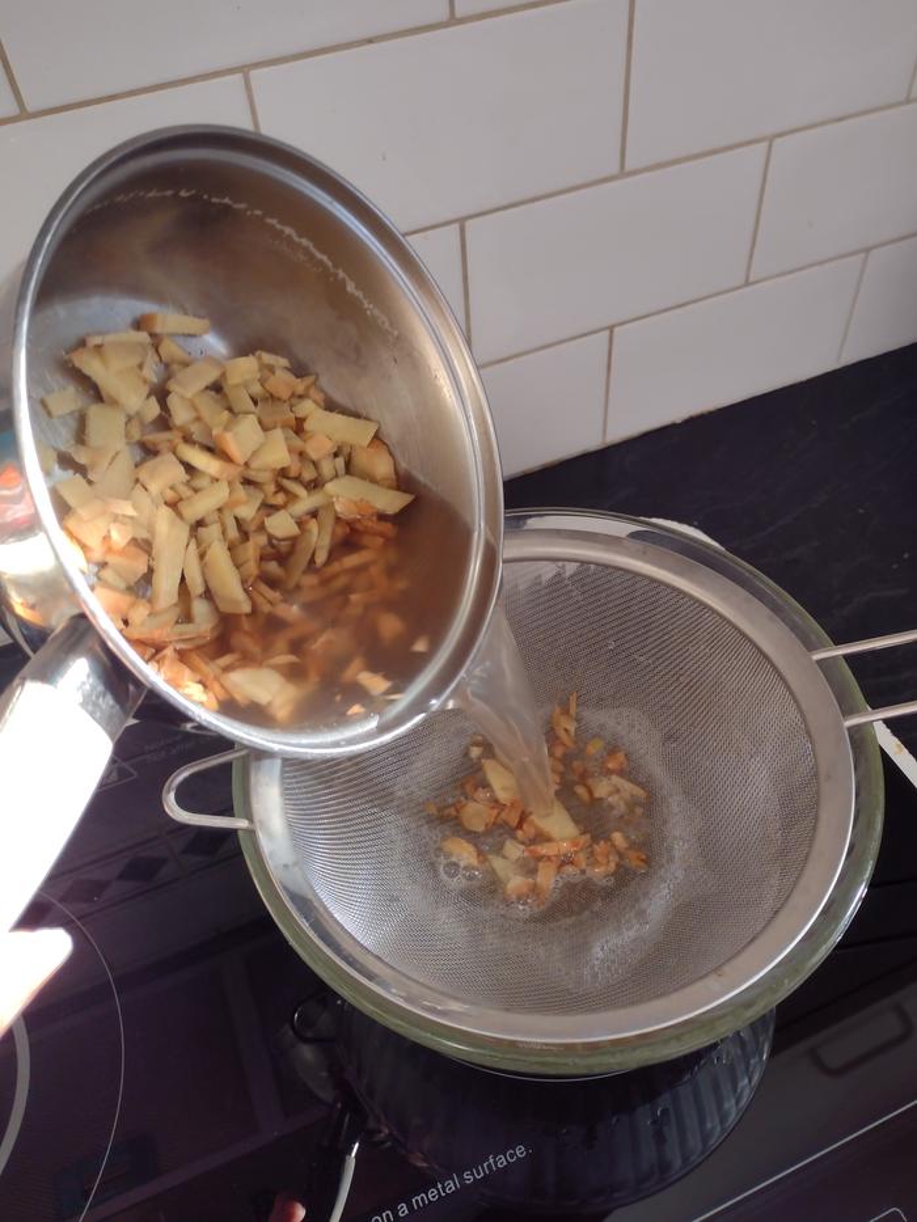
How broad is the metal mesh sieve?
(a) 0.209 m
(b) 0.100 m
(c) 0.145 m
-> (a) 0.209 m
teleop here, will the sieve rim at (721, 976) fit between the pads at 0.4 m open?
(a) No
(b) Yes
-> (b) Yes
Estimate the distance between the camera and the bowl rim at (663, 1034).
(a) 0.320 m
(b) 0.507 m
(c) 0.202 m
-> (b) 0.507 m
